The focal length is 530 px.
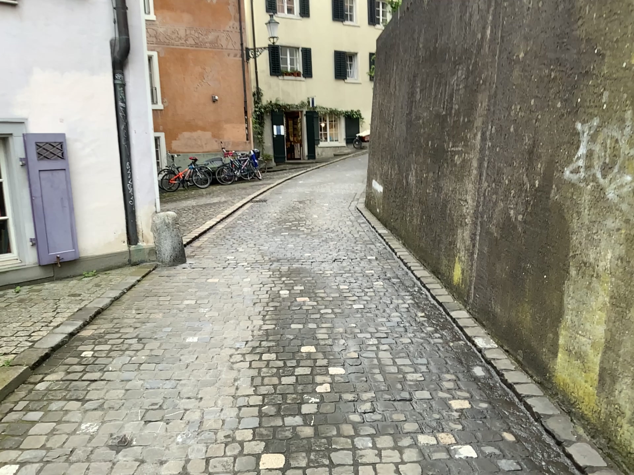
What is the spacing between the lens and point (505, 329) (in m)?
3.20

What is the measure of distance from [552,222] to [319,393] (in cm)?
151

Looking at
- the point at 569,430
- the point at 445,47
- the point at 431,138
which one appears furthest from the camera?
the point at 431,138

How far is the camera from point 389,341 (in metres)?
3.45

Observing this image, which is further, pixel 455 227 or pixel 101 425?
pixel 455 227

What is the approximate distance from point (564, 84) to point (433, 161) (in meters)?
2.23

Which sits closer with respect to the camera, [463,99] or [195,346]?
[195,346]

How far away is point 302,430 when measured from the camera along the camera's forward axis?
97.6 inches

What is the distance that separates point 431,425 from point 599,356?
0.81 metres

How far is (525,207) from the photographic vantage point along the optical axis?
9.97 feet

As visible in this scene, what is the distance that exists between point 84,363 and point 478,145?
9.80 feet

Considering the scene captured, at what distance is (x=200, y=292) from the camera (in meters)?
4.49

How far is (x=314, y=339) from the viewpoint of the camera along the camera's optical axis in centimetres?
351

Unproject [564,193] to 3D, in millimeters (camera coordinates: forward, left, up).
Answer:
(2615, -1253, 222)

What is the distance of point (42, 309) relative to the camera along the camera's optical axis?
13.1 ft

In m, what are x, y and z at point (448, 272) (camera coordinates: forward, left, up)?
(4.35, -1.12, -0.28)

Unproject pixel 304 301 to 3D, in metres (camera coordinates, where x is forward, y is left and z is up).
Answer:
(4.21, 0.06, -0.51)

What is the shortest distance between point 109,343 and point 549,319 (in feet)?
8.75

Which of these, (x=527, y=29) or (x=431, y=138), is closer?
(x=527, y=29)

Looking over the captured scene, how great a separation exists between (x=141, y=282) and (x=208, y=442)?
2.62m

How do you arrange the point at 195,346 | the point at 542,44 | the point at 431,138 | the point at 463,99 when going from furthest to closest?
1. the point at 431,138
2. the point at 463,99
3. the point at 195,346
4. the point at 542,44

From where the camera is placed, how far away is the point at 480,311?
142 inches

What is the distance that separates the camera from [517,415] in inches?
100
